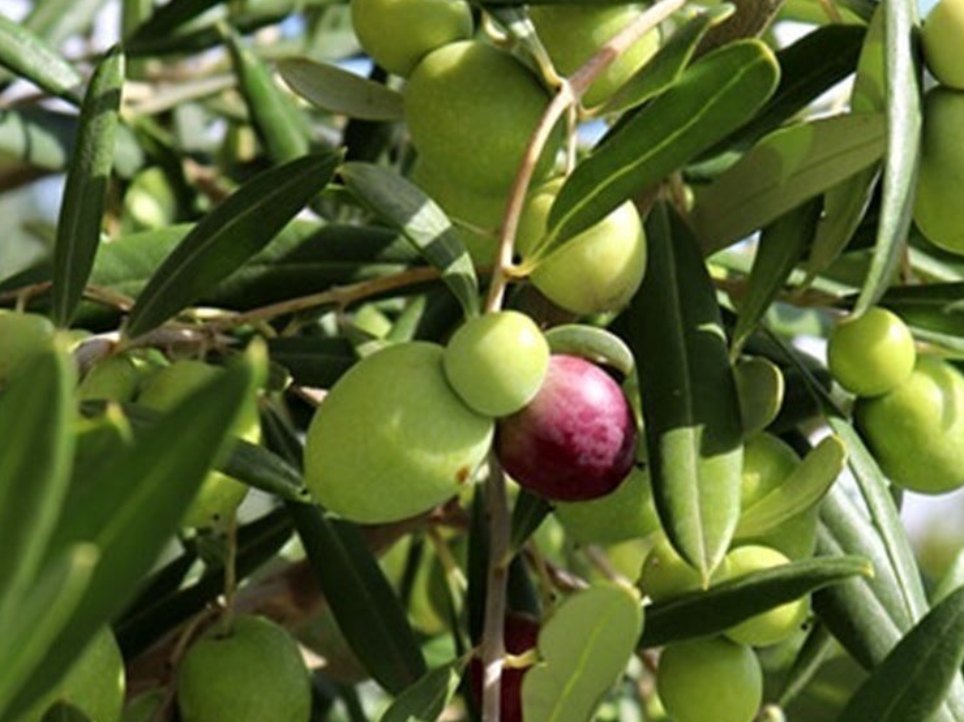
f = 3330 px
What distance separates the surface at [432, 30] from the camera? (Unit: millimeters) Return JSON. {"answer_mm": 429}
How much distance separates the camera from the purple olive seen at [570, 434]? (Unit: millimeters) Return JSON. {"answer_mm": 404}
What's the depth to the surface at [504, 435]? (Unit: millimeters) Return JSON. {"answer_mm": 407}
Is the surface at [213, 634] less than 600 millimeters from the camera? Return JSON. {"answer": true}
What's the camera's distance to the surface at [519, 33]? (Unit: millimeters) Return JSON. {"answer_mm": 428}
Straight-line distance, the purple olive seen at [570, 434] to the surface at [432, 30]? (Unit: millimeters) Return JSON. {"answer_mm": 60}
